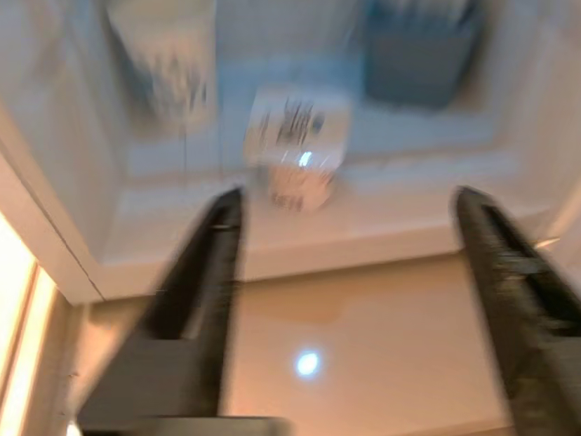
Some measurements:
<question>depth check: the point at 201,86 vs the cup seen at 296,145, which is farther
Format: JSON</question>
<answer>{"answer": "point at 201,86"}</answer>
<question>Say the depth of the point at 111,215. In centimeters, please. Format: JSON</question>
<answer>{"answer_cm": 30.9}</answer>
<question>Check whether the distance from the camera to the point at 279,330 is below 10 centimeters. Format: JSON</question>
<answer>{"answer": false}</answer>
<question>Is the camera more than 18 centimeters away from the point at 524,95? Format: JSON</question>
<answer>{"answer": true}</answer>
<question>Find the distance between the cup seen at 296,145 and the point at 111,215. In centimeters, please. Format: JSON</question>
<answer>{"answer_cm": 13.3}</answer>
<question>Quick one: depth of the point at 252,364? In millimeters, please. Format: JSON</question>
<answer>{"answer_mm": 303}</answer>
